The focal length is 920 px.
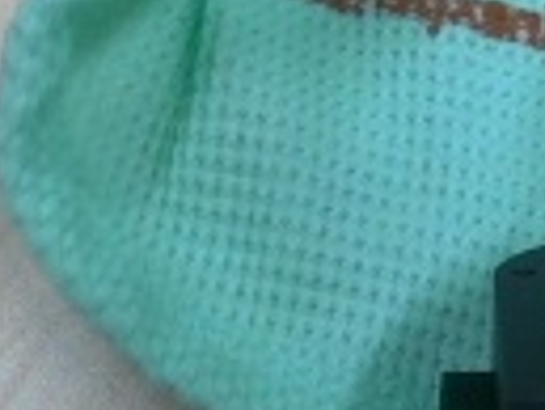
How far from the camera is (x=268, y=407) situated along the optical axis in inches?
3.80

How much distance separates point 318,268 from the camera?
0.096 m

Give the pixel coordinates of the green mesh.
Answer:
(441, 141)

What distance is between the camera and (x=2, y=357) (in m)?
0.116

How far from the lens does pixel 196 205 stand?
99 mm

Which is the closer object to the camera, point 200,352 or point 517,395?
point 517,395

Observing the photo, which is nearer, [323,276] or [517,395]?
[517,395]

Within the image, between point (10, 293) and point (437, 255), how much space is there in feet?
0.175

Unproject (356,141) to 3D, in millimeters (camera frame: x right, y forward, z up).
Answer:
(9, 99, 7)

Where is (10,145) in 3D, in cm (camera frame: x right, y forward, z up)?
(-2.7, 10.9, 0.6)

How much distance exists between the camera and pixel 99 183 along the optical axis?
101 millimetres

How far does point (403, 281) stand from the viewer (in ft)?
0.310

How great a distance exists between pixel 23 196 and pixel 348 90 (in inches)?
1.51

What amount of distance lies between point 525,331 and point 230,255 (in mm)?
32

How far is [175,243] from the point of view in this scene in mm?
99

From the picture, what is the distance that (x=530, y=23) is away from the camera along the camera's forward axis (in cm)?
10.2

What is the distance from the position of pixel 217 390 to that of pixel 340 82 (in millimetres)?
37

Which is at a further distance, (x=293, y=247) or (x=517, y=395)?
(x=293, y=247)
